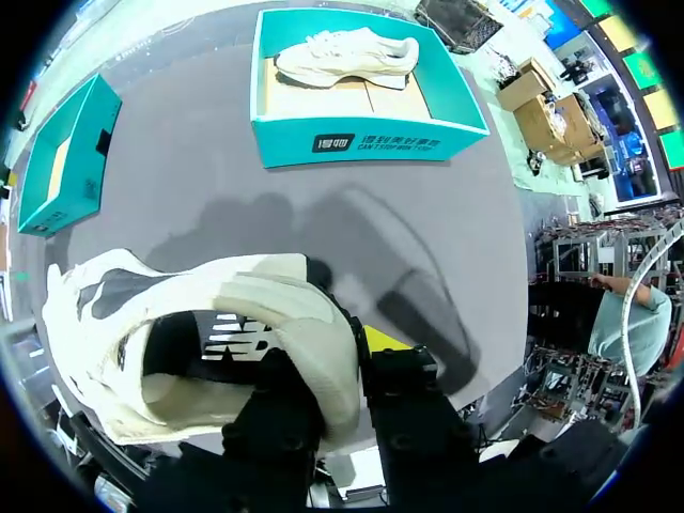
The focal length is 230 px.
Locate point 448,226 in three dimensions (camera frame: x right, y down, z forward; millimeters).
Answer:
(204, -40, 425)

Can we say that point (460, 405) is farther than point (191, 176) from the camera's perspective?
Yes

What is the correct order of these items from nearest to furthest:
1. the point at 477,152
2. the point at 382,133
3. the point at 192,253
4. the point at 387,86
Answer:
the point at 382,133
the point at 192,253
the point at 387,86
the point at 477,152

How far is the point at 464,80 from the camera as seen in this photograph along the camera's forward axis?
11.76 inches

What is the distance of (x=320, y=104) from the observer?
1.216 feet

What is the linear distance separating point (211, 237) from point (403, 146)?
34.9cm

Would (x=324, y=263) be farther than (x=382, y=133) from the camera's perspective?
Yes

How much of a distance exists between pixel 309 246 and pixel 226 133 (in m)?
0.261

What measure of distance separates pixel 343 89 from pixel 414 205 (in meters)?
0.280

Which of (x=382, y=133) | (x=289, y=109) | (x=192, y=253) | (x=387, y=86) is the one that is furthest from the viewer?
(x=387, y=86)

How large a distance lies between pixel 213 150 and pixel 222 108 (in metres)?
0.095

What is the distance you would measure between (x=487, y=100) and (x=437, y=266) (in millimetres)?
2265

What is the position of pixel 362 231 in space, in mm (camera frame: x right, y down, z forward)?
(27, -25, 382)

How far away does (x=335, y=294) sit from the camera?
1.201 feet

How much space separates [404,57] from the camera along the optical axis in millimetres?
314

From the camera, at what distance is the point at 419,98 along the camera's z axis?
16.75 inches

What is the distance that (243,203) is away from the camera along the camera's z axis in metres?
0.337

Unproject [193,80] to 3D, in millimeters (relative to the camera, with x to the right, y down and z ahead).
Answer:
(-338, -365, 311)

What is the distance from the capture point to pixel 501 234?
46.8cm

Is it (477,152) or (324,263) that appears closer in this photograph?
(324,263)

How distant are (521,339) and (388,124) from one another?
674 millimetres

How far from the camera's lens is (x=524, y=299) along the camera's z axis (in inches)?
19.21

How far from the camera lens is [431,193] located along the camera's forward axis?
0.420 metres
